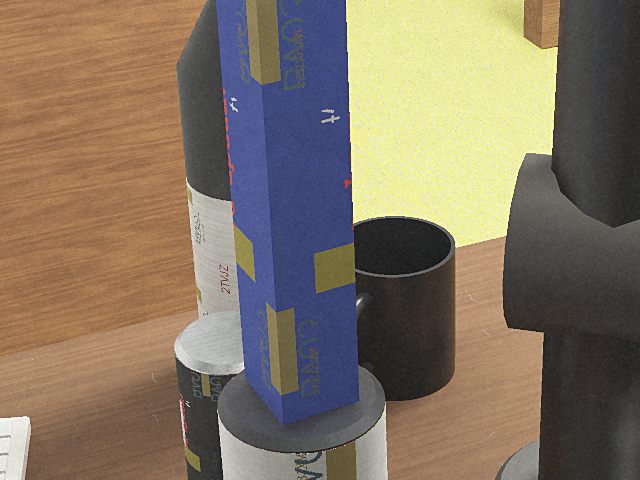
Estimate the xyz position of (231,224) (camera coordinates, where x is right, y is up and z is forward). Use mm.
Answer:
(-57, 10, 986)

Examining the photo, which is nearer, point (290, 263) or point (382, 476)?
point (290, 263)

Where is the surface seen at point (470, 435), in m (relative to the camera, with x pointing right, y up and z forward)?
(0.099, -0.129, 1.008)

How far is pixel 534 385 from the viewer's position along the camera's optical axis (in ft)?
3.461

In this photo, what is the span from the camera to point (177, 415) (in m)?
1.041

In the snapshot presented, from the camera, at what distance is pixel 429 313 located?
3.340 feet

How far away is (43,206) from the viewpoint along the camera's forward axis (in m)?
2.331

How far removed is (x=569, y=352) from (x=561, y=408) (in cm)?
3.9

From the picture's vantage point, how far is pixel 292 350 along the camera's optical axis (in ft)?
2.081

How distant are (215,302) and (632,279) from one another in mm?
341

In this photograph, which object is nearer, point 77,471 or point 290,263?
point 290,263

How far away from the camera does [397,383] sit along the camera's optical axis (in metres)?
1.038

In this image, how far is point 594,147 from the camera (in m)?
0.763

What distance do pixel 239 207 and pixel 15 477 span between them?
0.406 meters

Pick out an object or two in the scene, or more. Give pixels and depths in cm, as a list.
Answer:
- mug (405,304): 100.8 cm

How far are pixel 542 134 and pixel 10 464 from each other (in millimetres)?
2448

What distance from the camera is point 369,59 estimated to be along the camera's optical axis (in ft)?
12.149

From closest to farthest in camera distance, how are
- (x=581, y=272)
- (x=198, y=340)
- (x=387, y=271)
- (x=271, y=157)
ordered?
1. (x=271, y=157)
2. (x=581, y=272)
3. (x=198, y=340)
4. (x=387, y=271)
